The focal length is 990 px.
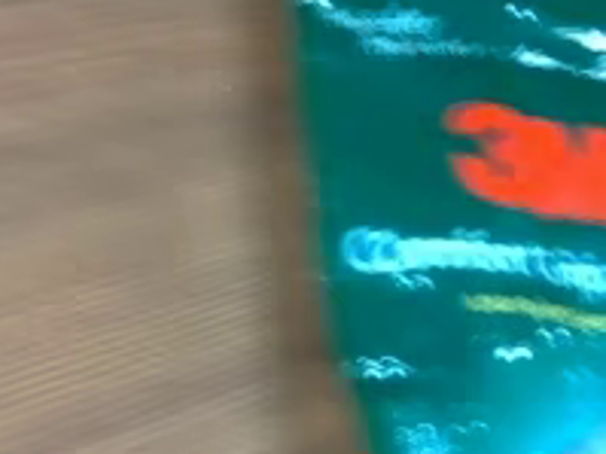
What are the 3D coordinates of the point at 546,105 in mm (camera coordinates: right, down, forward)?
(66, -33, 261)

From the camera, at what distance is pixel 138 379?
0.721 ft

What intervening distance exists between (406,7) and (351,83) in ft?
0.104

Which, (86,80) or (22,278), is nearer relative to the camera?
(22,278)

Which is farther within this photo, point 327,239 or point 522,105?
point 522,105

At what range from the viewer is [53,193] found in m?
0.230

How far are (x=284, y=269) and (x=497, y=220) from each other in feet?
0.174

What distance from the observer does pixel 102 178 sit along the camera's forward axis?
9.24 inches

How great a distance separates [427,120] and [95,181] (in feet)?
0.262

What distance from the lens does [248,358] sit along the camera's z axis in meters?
0.228

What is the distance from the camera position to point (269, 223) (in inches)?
9.55

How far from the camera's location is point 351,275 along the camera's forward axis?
0.728 ft

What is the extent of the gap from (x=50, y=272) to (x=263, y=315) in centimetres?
4.7

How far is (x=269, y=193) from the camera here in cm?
24.6

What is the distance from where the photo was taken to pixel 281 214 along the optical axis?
0.802 feet

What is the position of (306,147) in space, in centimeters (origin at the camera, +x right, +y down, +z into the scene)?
(0.2, -2.0, 25.3)

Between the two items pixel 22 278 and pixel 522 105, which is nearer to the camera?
pixel 22 278

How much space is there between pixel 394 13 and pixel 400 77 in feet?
0.064

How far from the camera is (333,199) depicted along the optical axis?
229 millimetres

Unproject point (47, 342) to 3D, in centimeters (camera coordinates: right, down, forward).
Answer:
(-5.2, 2.4, 21.7)

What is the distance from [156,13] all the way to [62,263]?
2.77 inches
